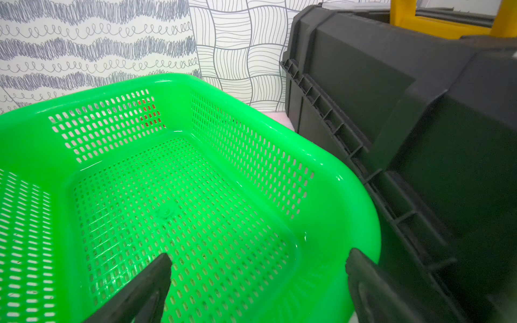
Moving forward 2 centimetres along where it's aimed, does the hand stay short of the black toolbox at x=419, y=111? Return a boolean.
true

how far up or down should you move the gripper, in its own frame, to line up on the black toolbox at x=419, y=111? Roughly is fine.
6 centimetres up

What's the sideways correction so the jaws line up with the black toolbox at x=419, y=111? Roughly is fine.
9 centimetres to the right

